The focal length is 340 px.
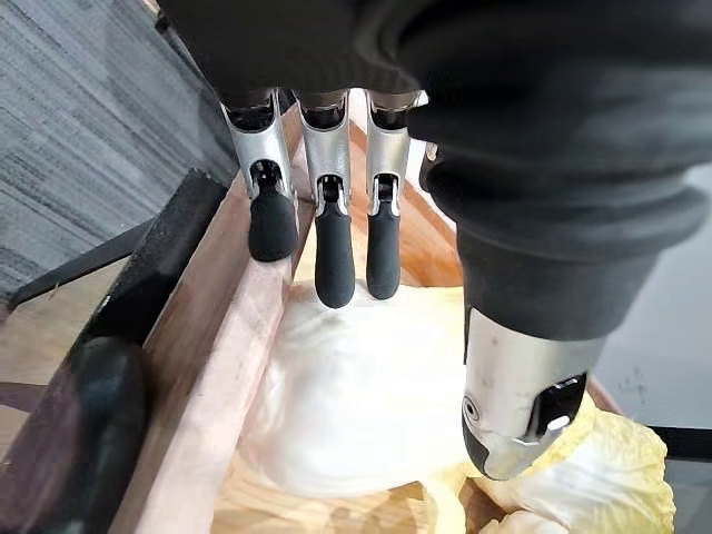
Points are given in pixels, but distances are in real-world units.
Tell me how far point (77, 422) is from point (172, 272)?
66 millimetres

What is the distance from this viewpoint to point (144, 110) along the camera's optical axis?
71.6 cm

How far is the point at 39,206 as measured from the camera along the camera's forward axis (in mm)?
562

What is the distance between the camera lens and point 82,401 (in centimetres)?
9.1

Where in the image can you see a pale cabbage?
[356, 401]

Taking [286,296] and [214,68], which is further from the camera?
[286,296]

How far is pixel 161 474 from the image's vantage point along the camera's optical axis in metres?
0.084

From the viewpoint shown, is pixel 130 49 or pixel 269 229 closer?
pixel 269 229

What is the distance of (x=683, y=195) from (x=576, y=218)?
0.055 ft

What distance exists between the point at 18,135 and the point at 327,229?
2.393 feet

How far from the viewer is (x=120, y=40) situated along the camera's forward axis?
69.5 centimetres

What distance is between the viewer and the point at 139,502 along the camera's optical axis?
0.272ft

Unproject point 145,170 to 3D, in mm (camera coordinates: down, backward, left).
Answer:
(-222, -704, 459)

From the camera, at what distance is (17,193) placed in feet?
1.777

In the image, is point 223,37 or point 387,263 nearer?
point 223,37

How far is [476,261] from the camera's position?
6.9 centimetres

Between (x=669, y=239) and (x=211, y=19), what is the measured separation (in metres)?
0.091

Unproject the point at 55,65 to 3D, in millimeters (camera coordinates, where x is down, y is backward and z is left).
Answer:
(-384, -601, 561)
